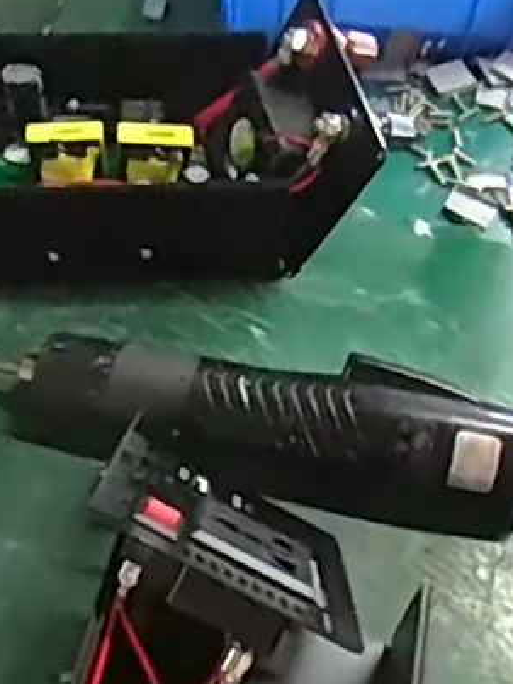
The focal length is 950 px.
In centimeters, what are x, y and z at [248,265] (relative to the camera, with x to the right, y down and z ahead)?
(-0.3, -3.5, 43.1)

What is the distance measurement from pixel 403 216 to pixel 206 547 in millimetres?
228

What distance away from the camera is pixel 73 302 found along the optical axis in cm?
41.9

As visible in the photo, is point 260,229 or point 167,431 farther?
point 260,229

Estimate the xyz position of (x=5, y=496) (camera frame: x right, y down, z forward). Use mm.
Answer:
(-96, 59, 372)

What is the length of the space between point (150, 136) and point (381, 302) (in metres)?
0.129

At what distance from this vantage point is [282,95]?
1.346 ft

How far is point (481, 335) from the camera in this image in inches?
16.43

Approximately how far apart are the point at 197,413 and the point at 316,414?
0.045m

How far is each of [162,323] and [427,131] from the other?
7.12 inches

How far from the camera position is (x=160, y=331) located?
1.363ft

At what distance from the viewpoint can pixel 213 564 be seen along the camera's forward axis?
0.281 metres

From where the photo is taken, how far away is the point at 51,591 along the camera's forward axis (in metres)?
0.353

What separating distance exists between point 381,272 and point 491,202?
0.072 metres

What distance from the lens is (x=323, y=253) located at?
0.445 metres

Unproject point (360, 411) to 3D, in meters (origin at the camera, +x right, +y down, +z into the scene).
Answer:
(0.039, 0.026, 0.359)

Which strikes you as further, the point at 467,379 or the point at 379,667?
the point at 467,379

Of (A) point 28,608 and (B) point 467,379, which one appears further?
(B) point 467,379

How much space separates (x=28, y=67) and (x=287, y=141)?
129 millimetres

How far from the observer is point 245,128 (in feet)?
1.326

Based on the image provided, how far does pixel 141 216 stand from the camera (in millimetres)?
394
